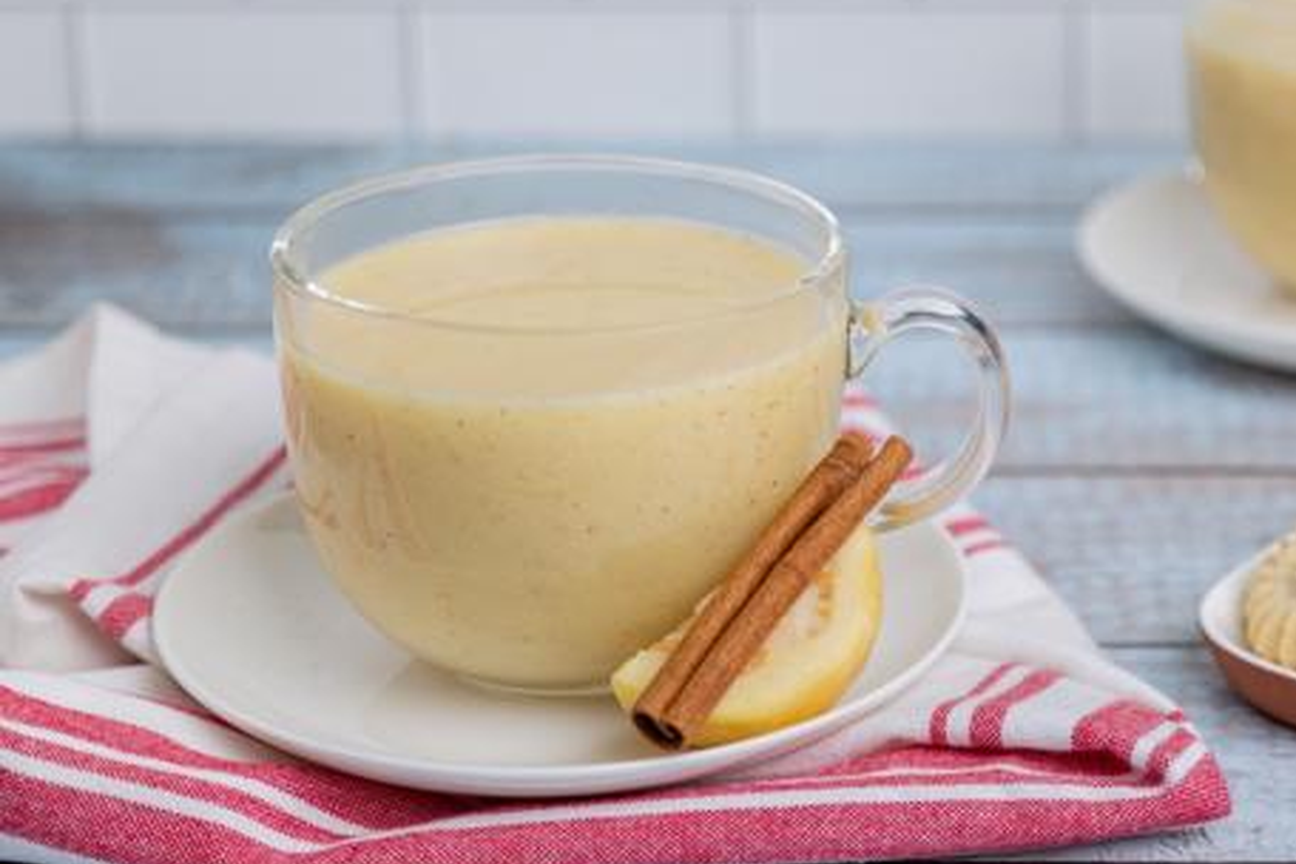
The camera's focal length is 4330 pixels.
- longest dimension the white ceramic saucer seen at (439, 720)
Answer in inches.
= 5.4
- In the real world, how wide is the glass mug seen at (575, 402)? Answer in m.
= 0.127
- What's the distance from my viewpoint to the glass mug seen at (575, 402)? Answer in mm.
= 758
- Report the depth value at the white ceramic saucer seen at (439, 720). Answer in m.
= 0.790
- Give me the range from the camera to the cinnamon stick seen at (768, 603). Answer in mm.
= 772
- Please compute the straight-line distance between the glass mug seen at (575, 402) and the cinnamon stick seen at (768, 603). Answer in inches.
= 2.0
